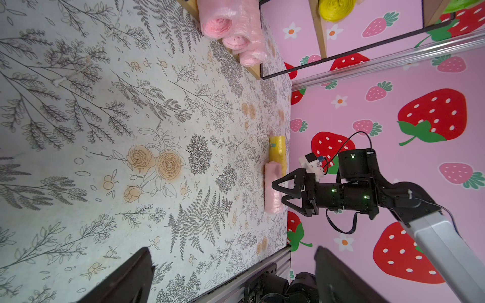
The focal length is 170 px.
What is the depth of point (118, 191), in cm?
17.7
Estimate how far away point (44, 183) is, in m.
0.133
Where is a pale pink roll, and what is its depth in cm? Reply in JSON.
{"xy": [273, 205], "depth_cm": 48.4}
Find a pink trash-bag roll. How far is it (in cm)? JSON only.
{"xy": [219, 13], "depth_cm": 25.3}
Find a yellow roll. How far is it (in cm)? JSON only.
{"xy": [334, 10], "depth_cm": 24.9}
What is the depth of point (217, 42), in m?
0.328
